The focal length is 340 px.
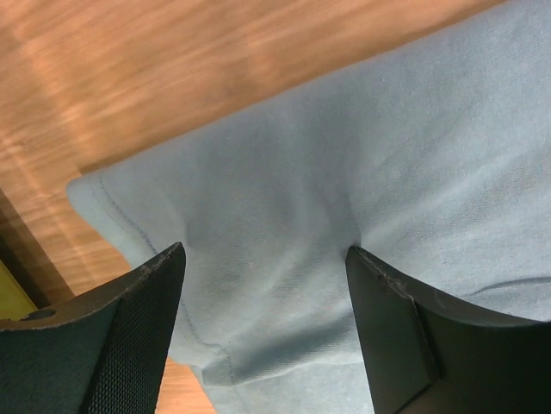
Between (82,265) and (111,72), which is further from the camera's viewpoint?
(82,265)

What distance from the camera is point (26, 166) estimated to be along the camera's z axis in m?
0.173

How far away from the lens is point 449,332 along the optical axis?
65 mm

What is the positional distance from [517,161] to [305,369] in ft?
0.483

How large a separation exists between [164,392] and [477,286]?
0.212 meters

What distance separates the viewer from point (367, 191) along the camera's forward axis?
0.136 meters

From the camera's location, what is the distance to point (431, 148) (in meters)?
0.122

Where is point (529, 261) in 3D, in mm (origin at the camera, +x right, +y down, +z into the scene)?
(101, 21, 134)

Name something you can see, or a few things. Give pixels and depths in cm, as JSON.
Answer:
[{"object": "cloth", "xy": [284, 241], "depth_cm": 15.3}]

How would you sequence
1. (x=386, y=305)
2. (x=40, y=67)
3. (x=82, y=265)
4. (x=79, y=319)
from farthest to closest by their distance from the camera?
(x=82, y=265) > (x=40, y=67) > (x=386, y=305) > (x=79, y=319)

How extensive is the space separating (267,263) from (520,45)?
12.4 cm

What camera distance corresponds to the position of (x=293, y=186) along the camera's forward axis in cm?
14.1

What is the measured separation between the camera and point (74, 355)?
0.210ft

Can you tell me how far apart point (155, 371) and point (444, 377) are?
8.6 centimetres

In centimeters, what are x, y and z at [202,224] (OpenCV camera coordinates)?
(-3.5, 0.7, 15.9)

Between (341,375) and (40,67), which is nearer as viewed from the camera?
(40,67)

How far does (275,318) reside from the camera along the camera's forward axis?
0.174 m

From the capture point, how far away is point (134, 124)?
0.149m
